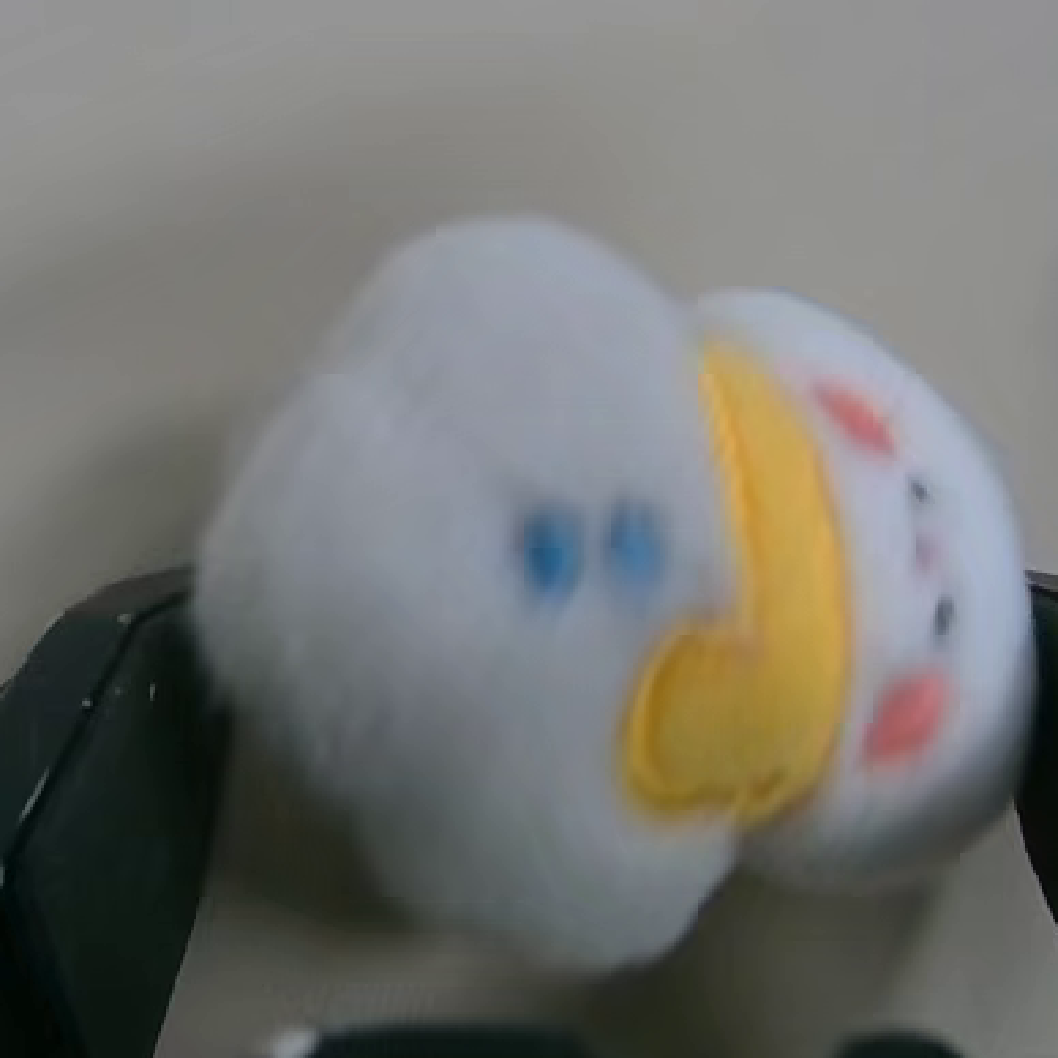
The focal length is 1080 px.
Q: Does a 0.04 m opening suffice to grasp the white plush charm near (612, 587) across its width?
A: Nope
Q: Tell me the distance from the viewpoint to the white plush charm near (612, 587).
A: 70 mm
